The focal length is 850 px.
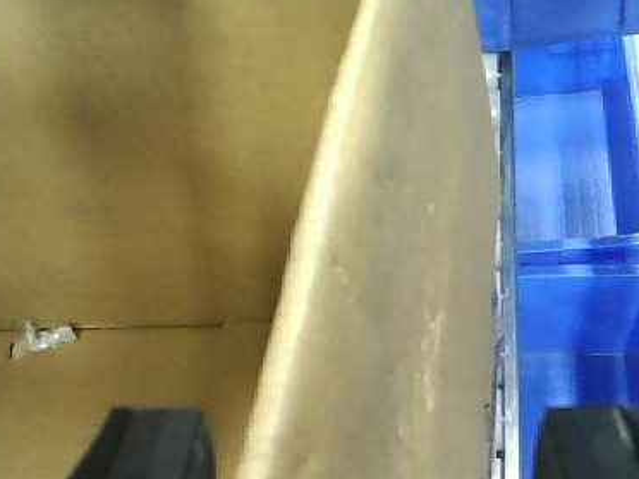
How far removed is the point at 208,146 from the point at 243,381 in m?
0.13

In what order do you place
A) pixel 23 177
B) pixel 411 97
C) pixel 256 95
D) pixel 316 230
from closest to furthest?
1. pixel 316 230
2. pixel 411 97
3. pixel 256 95
4. pixel 23 177

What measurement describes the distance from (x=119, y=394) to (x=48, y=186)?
0.357 ft

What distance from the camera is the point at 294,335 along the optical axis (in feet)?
0.39

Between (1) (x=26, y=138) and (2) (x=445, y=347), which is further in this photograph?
(1) (x=26, y=138)

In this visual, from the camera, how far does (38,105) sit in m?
0.31

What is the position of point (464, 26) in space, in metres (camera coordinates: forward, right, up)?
(0.256, 0.044, 0.065)

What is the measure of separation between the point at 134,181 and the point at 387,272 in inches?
8.00

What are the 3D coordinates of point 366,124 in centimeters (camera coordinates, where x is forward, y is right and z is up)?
(15.0, 0.8, 2.0)

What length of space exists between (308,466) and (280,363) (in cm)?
1.4

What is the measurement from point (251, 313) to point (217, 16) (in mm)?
173

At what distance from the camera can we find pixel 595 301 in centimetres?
88.0

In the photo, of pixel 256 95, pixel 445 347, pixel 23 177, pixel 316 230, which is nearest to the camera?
pixel 316 230

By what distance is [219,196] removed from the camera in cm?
34.1

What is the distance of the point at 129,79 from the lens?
11.67 inches

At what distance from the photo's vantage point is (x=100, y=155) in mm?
331

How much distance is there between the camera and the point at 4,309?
1.392 ft

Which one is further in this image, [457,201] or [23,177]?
[23,177]

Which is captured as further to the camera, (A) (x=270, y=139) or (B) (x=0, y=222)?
(B) (x=0, y=222)

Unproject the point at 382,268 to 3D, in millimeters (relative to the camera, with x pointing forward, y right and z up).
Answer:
(155, 11, -5)

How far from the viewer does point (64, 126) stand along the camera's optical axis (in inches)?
12.61

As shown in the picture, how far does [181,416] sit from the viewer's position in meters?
0.10

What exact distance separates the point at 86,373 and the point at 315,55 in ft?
0.70
